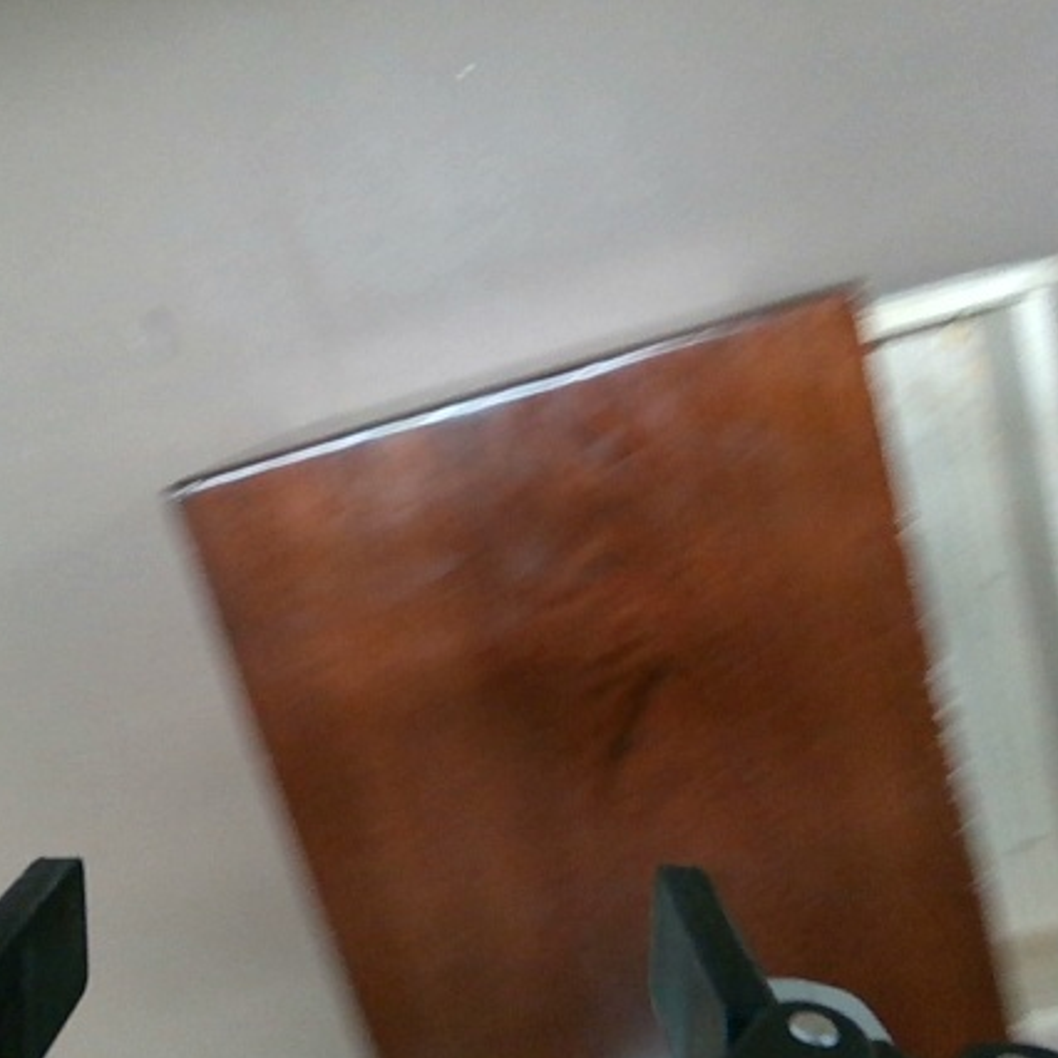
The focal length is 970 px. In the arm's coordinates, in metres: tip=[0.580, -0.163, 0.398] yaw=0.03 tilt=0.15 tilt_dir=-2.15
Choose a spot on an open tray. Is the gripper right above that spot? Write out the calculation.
Open tray: at (1021, 637)
Where the gripper would land: (450, 579)
Gap right in the picture ≈ 0.259 m
Gap up in the picture ≈ -0.056 m
Picture right, in the arm's axes = (cos(yaw), sin(yaw)) = (cos(0.03), sin(0.03)) = (1.000, 0.030)
Picture up, in the arm's axes = (-sin(yaw), cos(yaw)) = (-0.030, 1.000)
Move = gap right * picture right + gap up * picture up = 0.259 * (1.000, 0.030) + (-0.056) * (-0.030, 1.000) = (0.261, -0.048) m
Goal = tip + move = (0.580, -0.163) + (0.261, -0.048) = (0.841, -0.211) m
Distance to move = sqrt(0.261^2 + (-0.048)^2) = 0.265 m
Lined up (within 0.02 m)? 0.265 >= 0.02, so no
